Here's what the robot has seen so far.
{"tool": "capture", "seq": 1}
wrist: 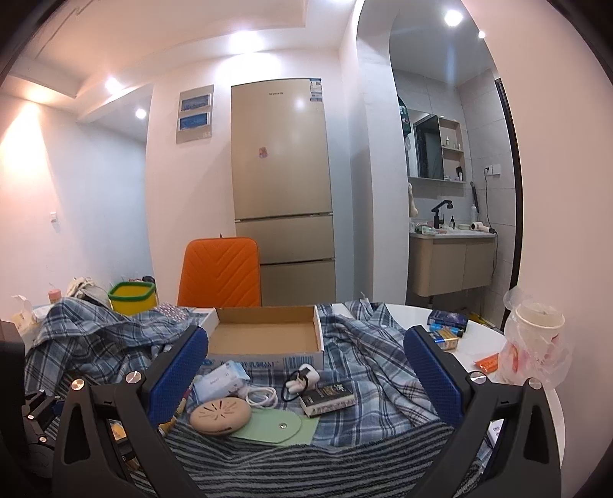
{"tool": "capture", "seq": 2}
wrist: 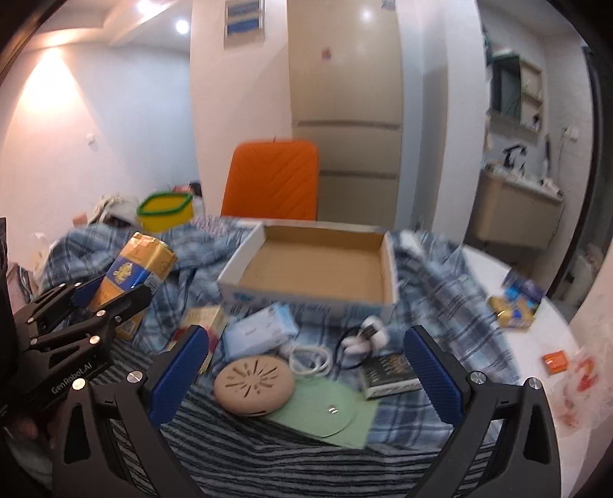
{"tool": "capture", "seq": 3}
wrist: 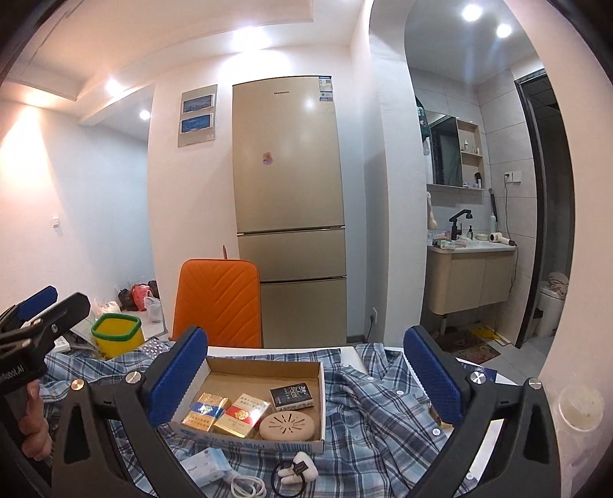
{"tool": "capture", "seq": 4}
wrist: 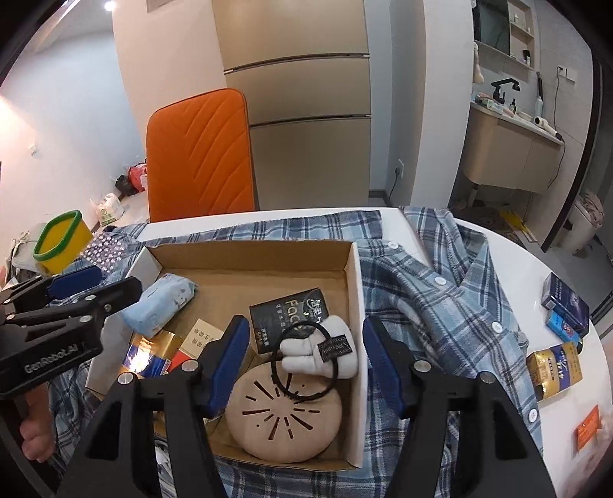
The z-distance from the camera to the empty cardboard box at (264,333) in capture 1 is 0.48 m.
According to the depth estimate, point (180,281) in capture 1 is 0.86 m from the camera.
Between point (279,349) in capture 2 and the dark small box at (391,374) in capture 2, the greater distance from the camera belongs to point (279,349) in capture 2.
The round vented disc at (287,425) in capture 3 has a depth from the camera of 0.27 m.
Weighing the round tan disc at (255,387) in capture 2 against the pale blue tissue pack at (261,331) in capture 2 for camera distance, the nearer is the round tan disc.
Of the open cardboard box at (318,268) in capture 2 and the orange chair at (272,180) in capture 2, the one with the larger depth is the orange chair.
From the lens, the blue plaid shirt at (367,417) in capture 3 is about 0.29 m away.
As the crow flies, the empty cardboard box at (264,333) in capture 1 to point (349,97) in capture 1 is 1.69 m.
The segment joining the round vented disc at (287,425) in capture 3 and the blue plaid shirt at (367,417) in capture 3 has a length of 0.12 m.
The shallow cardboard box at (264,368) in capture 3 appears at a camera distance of 0.41 m.
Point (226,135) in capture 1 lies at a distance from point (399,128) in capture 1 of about 1.24 m.
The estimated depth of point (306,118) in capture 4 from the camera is 0.75 m.
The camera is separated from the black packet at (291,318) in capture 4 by 0.18 m.
